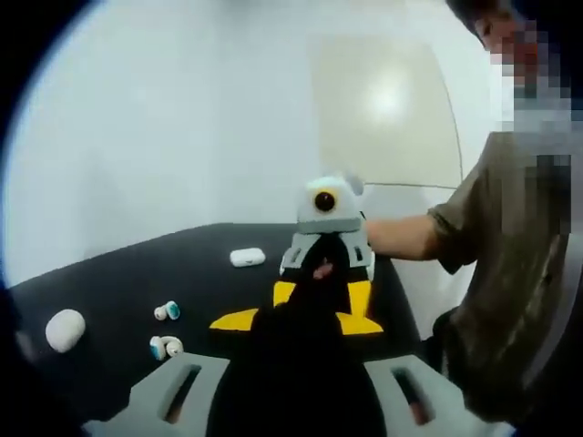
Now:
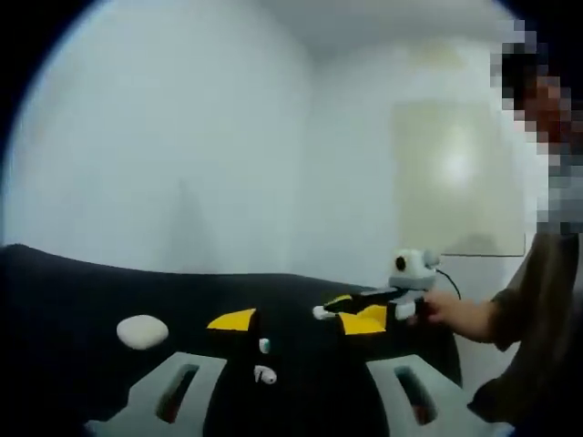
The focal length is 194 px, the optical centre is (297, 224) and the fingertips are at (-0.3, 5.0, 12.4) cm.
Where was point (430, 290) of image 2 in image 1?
[361, 225]
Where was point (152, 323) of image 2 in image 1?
[71, 318]
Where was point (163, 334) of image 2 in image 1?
[81, 328]
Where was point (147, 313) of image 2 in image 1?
[65, 308]
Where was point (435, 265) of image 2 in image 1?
[359, 195]
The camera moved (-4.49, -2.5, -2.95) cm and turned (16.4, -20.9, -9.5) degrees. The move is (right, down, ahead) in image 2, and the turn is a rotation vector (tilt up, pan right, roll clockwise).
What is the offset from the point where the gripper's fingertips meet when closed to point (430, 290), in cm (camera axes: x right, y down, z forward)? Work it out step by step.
In image 1: (361, 225)
Lens distortion: too large to triangulate
Depth by eye ≈ 24.3 cm
Right of the camera ≈ 21.4 cm
Down from the camera ≈ 10.7 cm
Offset = (right, down, depth) - fingertips = (21.4, 10.7, 24.3) - (-0.3, 5.0, 12.4) = (21.7, 5.7, 11.9) cm
Between the fingers? no
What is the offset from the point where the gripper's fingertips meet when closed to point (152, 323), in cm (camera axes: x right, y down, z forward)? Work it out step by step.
In image 1: (71, 318)
Lens distortion: too large to triangulate
Depth by eye ≈ 13.9 cm
Right of the camera ≈ -15.2 cm
Down from the camera ≈ 10.4 cm
Offset = (right, down, depth) - fingertips = (-15.2, 10.4, 13.9) - (-0.3, 5.0, 12.4) = (-14.9, 5.4, 1.5) cm
Between the fingers? no
